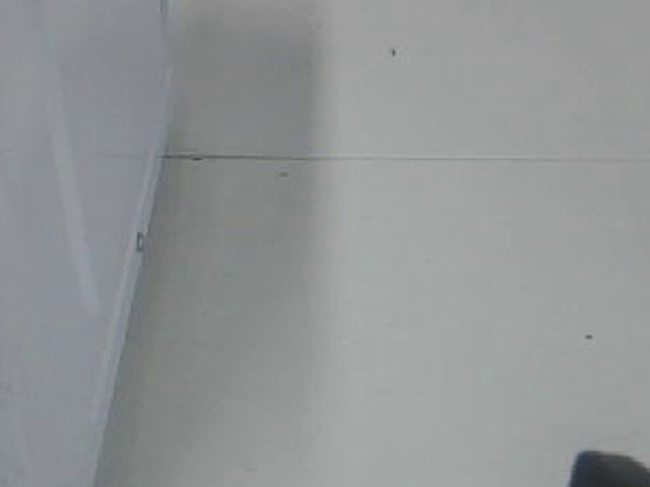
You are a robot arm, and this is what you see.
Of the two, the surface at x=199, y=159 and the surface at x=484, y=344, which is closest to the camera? surface at x=484, y=344
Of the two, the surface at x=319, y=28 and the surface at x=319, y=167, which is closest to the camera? surface at x=319, y=167
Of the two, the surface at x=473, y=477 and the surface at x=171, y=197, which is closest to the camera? surface at x=473, y=477
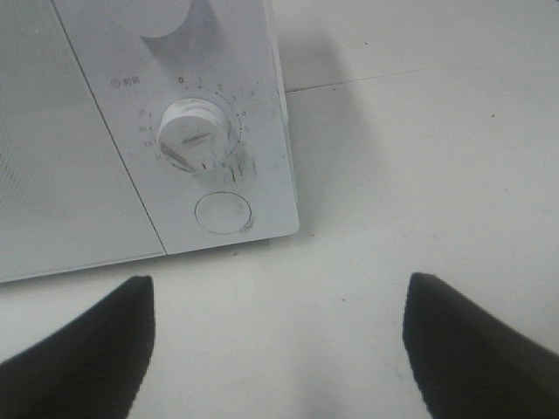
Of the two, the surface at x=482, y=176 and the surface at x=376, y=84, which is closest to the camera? surface at x=482, y=176
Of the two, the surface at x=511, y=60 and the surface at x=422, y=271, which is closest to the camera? surface at x=422, y=271
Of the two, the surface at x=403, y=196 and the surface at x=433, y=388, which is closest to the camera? surface at x=433, y=388
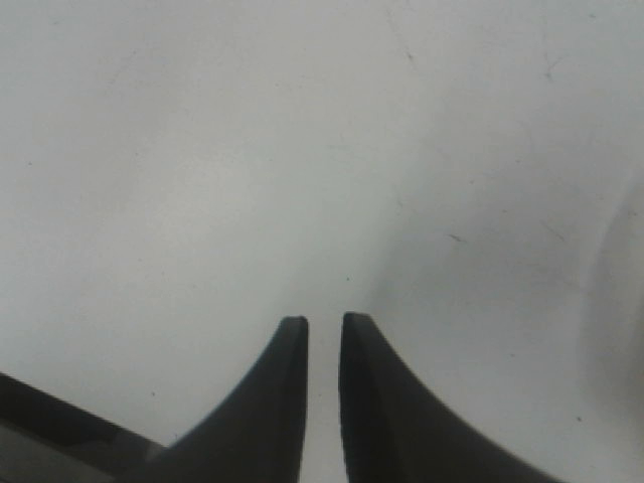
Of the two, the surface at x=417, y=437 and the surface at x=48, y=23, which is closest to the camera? surface at x=417, y=437
